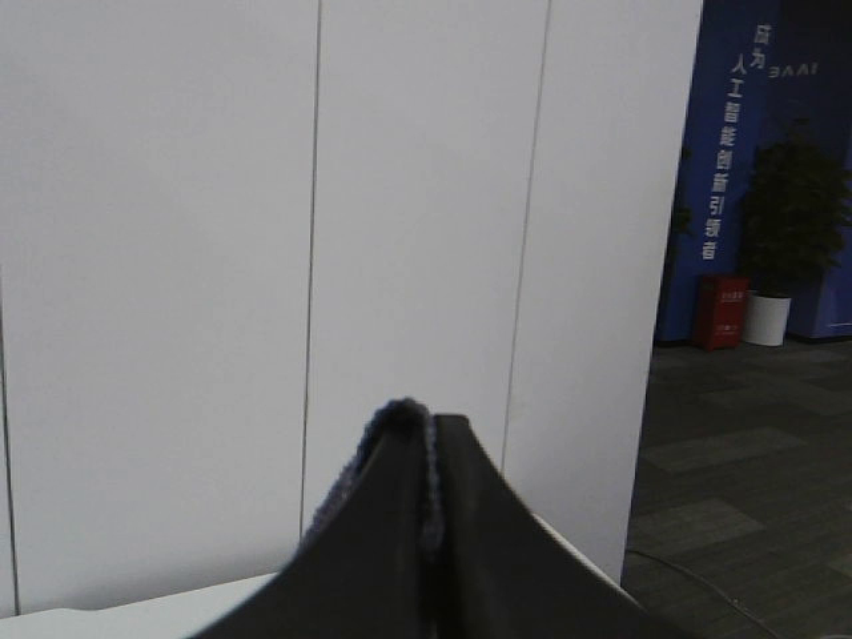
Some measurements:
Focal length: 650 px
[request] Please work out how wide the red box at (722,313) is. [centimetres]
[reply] About 36.2 cm.
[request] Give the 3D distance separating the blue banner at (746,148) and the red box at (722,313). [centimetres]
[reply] About 123.8 cm.
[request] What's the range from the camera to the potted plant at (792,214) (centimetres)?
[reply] About 492.9 cm.
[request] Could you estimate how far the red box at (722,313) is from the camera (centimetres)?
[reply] About 483.2 cm.
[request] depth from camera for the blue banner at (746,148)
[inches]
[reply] About 193.0 in.
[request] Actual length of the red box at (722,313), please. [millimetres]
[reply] About 563 mm.
